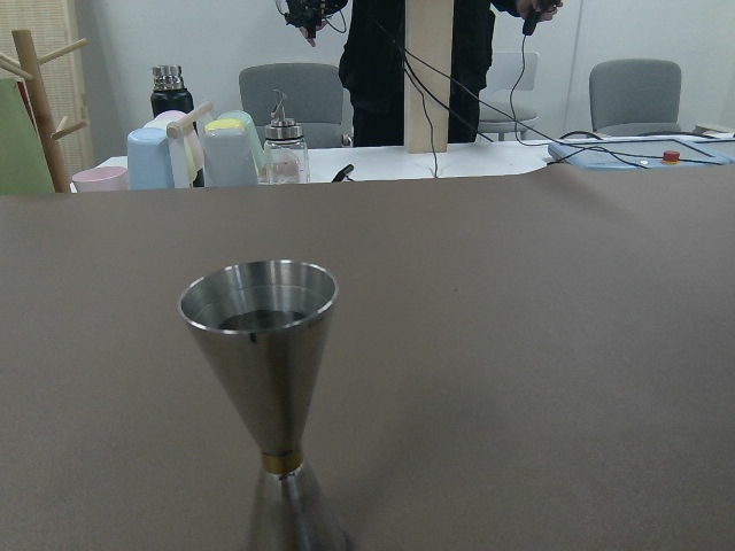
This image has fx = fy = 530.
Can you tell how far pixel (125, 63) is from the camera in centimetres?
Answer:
approximately 227 cm
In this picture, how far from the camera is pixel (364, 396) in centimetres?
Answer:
approximately 30 cm
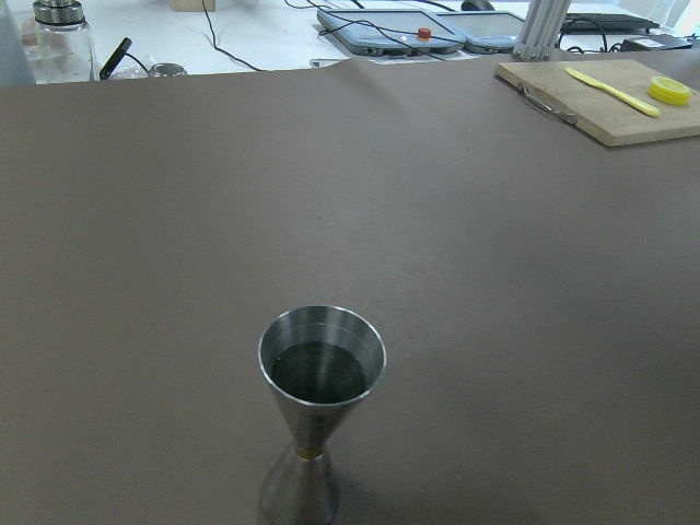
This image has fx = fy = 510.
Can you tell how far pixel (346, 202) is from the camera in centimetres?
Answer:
approximately 47 cm
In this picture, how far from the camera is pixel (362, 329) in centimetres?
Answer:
approximately 20 cm
